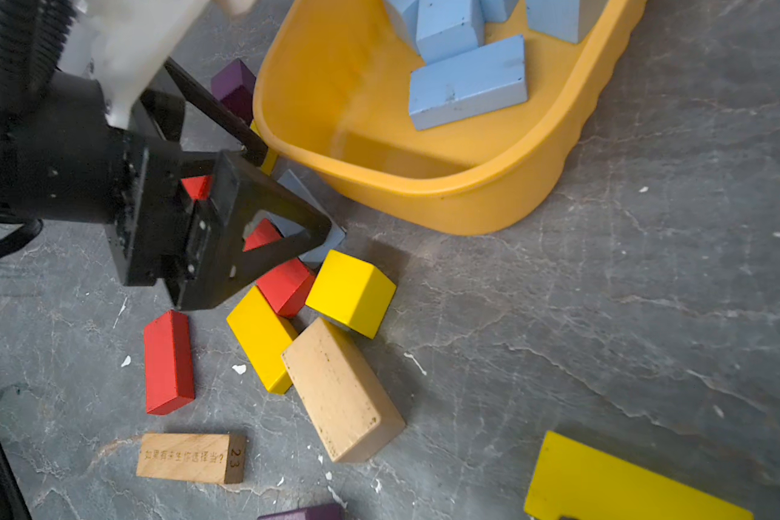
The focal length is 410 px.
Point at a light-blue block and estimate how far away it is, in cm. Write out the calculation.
Location: (474, 84)
Endpoints: (409, 102), (525, 67)
Apparent size = √((525 − 409)² + (102 − 67)²) = 121 px
Physical size ≈ 6.0 cm
Depth = focal length × physical size / apparent size = 410 × 6.0 / 121 = 20.3 cm
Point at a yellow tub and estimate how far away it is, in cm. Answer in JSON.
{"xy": [486, 187], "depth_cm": 15.1}
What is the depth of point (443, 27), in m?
0.211
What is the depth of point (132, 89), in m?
0.160
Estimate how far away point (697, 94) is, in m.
0.177
